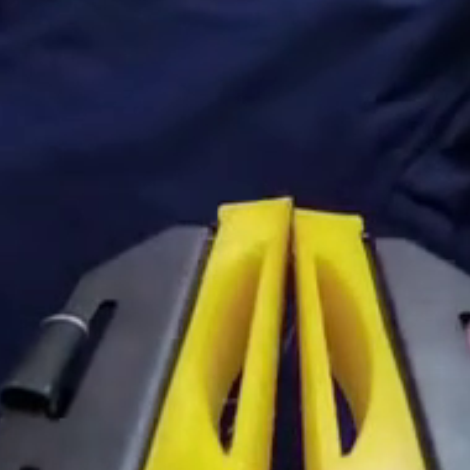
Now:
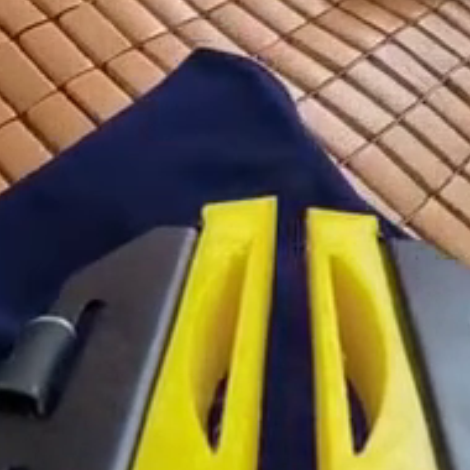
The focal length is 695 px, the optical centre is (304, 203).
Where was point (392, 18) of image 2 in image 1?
out of view
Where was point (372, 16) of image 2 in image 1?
out of view
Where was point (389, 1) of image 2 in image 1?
out of view
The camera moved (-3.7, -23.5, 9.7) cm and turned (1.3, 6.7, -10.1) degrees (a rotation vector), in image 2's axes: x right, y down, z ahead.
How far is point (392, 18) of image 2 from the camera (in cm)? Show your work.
In image 1: out of view, so can't triangulate
Depth by eye ≈ 42.0 cm
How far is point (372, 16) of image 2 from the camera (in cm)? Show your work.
In image 1: out of view, so can't triangulate
Depth by eye ≈ 41.7 cm
